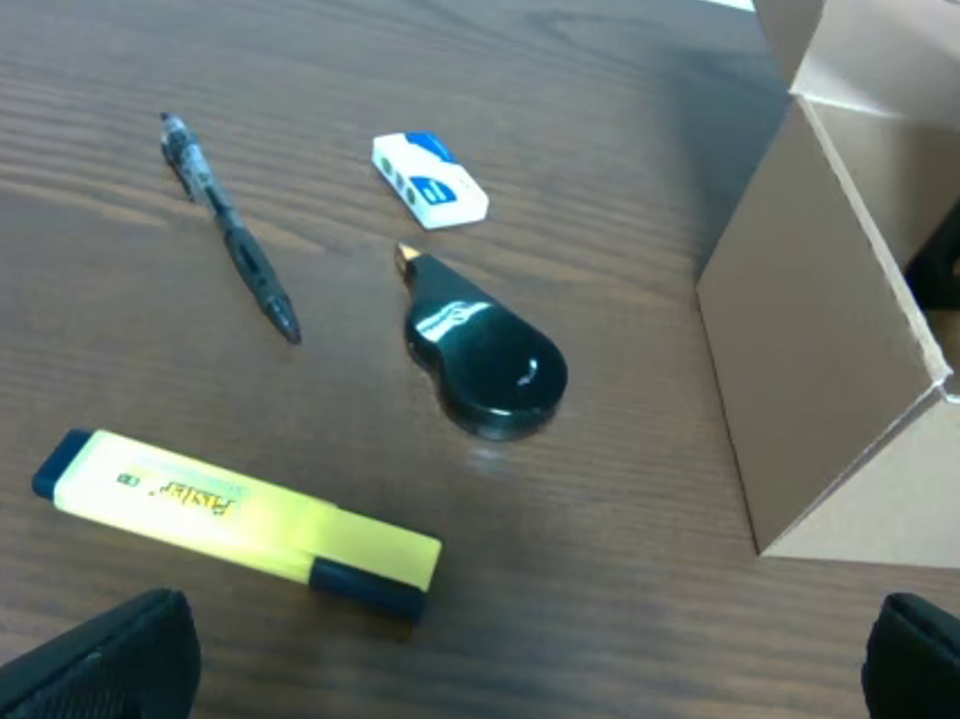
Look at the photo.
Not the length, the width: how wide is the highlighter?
about 23 millimetres
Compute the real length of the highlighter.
about 114 millimetres
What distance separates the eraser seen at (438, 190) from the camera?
about 315 millimetres
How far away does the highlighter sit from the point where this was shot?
about 207 millimetres
